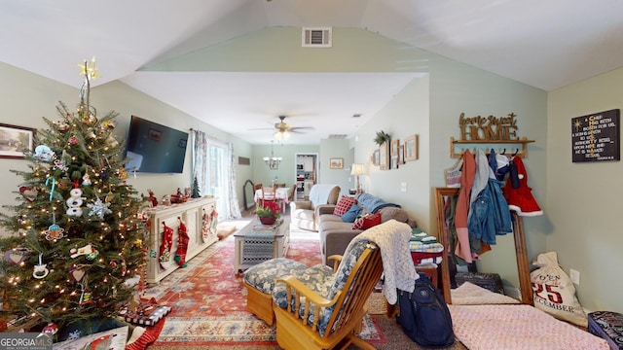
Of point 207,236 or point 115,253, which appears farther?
point 207,236

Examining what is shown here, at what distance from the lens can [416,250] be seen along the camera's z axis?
2.18 metres

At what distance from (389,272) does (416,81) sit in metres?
2.36

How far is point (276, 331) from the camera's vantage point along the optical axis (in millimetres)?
1777

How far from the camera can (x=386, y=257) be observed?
1.31 m

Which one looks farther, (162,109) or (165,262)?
(162,109)

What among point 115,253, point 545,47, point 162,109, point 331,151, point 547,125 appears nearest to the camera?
point 115,253

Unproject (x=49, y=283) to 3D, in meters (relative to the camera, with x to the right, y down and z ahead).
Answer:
(-1.68, 0.70, 1.47)

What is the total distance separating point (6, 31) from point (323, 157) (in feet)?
20.8

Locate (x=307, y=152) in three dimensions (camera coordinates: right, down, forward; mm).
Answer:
(-173, -904, 9070)

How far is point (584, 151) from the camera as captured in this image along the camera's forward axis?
7.09 ft

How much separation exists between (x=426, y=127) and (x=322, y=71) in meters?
1.32

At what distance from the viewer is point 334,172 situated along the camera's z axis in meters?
7.44

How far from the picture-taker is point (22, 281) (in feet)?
4.75

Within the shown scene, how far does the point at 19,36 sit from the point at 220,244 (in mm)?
3366

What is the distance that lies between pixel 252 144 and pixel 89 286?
300 inches

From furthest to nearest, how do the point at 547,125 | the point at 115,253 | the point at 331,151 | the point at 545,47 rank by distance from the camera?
the point at 331,151 → the point at 547,125 → the point at 545,47 → the point at 115,253

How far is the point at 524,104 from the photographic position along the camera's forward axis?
8.16 ft

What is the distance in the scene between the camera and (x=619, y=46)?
177cm

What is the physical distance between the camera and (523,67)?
2.27 metres

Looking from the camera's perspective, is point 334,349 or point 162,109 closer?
point 334,349

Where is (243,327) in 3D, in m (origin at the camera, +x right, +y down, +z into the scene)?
(-0.58, 1.30, 1.97)

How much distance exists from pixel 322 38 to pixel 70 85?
8.47 ft
